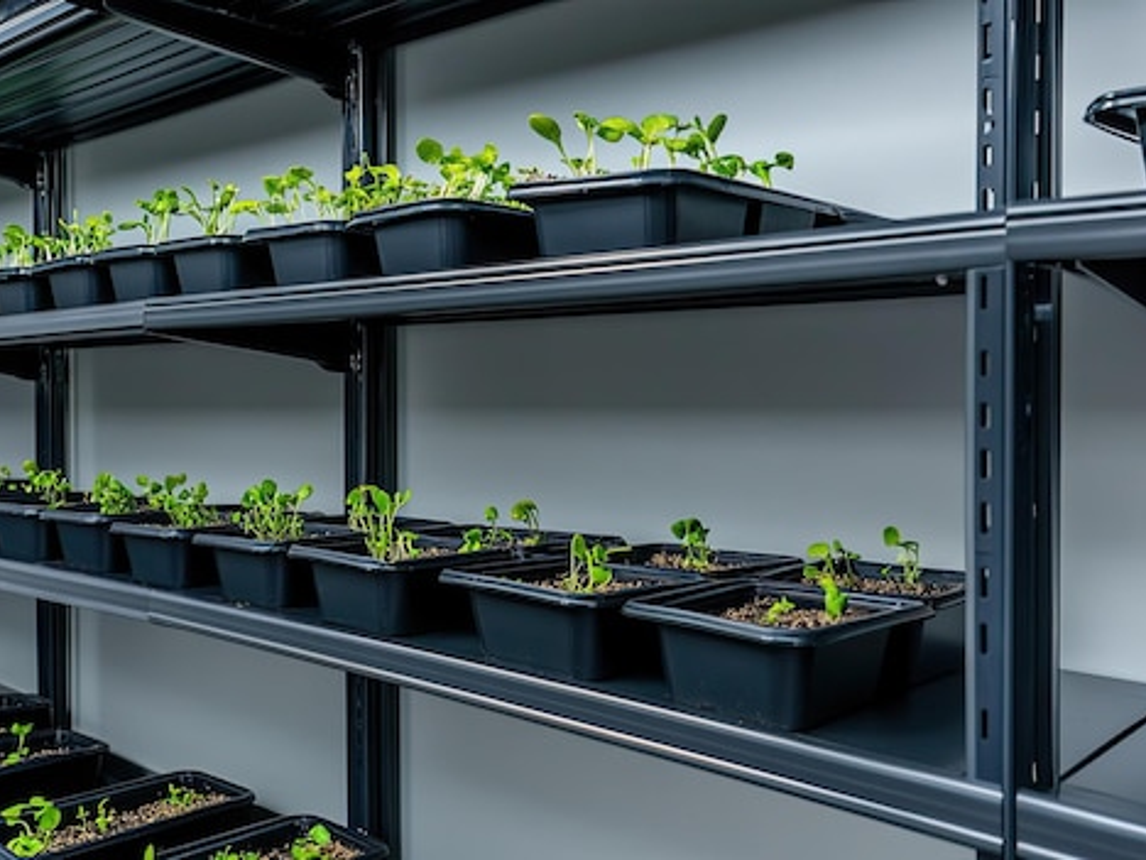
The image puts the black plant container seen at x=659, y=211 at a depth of 1.23 metres.
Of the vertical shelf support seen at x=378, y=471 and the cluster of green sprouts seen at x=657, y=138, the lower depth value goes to the cluster of green sprouts.
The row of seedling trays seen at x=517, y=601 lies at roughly 1.30 metres from the camera.
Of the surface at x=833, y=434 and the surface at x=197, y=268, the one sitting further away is the surface at x=197, y=268.
